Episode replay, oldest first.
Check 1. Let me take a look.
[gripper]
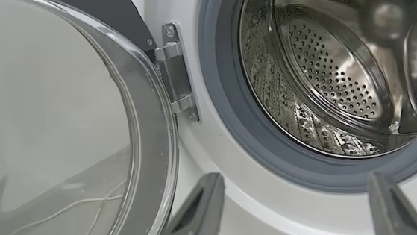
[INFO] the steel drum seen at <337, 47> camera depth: 781 mm.
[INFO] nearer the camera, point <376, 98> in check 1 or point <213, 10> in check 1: Point <213, 10> in check 1.
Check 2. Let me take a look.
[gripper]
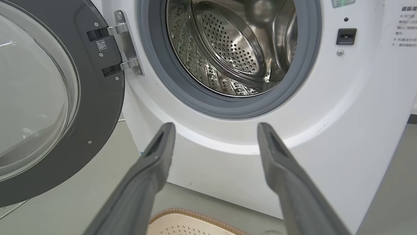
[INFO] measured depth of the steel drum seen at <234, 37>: 735 mm.
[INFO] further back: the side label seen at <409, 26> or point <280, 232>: Point <280, 232>.
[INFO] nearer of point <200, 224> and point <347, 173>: Point <347, 173>.
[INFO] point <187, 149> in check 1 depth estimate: 593 mm.
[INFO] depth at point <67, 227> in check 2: 653 mm.
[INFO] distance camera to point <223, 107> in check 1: 541 mm.
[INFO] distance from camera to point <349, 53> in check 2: 290 mm.
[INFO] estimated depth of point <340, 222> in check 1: 479 mm.
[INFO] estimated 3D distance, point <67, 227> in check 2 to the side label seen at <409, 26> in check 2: 918 mm.
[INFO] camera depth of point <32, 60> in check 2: 340 mm.
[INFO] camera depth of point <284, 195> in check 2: 79 mm.
